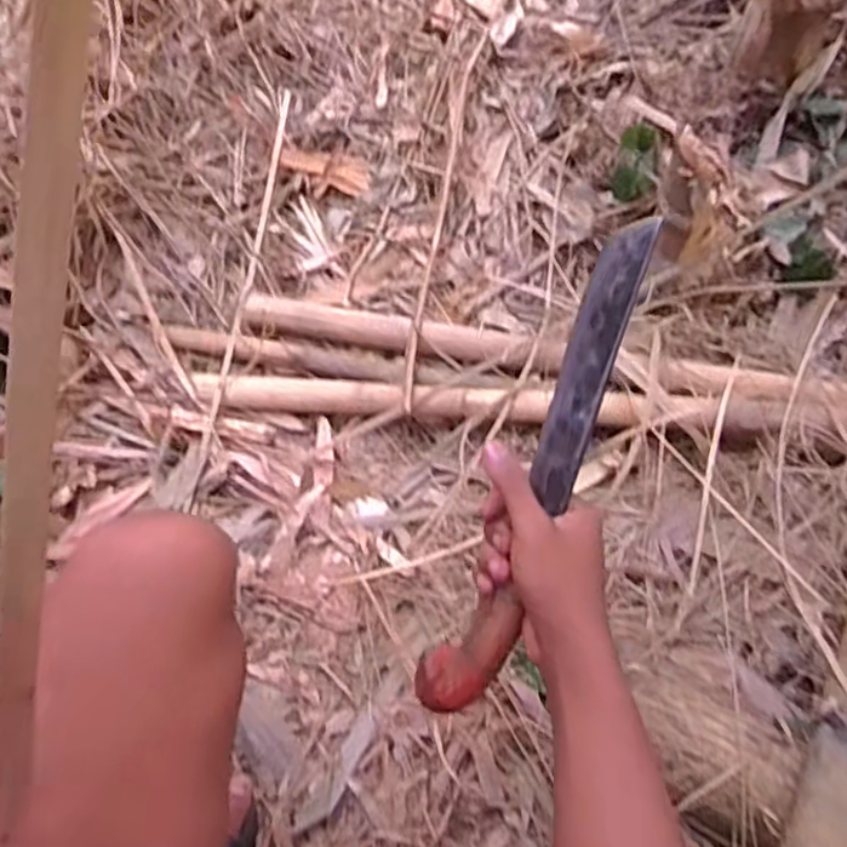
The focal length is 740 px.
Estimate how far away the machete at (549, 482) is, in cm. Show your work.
Opposite edges: (661, 217), (441, 711)
Physical span ≈ 35.0 cm
Apparent span = √((661 - 441)² + (711 - 217)²) = 541 px
Distance = focal length × physical span / apparent span = 740 × 35.0 / 541 = 47.9 cm
